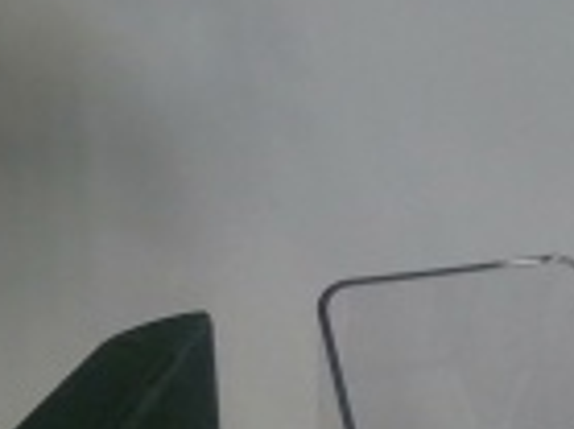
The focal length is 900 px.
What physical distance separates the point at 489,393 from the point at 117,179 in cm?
18.6

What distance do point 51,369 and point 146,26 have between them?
7.28 inches

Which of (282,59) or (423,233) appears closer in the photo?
(423,233)

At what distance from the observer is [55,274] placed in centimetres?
32.8

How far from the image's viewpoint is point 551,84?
0.41 meters

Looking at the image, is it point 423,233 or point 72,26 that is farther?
point 72,26

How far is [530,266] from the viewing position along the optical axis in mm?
197

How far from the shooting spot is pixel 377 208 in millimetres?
354

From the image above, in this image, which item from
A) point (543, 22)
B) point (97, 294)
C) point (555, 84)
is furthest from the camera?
point (543, 22)

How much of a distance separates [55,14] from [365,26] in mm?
139

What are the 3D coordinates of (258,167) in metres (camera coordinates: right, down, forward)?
(-0.010, -0.018, 0.368)

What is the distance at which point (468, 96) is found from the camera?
403mm

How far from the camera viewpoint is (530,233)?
0.35 meters

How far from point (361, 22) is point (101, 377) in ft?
1.22

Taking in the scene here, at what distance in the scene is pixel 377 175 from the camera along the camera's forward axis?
14.43 inches

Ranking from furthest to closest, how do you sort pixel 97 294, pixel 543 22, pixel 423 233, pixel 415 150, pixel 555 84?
pixel 543 22, pixel 555 84, pixel 415 150, pixel 423 233, pixel 97 294

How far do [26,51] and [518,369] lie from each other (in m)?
0.27

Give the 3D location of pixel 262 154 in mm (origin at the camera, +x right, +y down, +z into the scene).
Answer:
(-9, -23, 373)

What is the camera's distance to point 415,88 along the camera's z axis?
1.331ft

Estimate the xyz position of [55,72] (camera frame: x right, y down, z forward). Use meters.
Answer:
(-0.094, -0.058, 0.402)

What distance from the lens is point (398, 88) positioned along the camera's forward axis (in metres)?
0.41

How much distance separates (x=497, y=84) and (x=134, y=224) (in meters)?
0.18

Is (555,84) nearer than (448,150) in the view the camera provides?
No
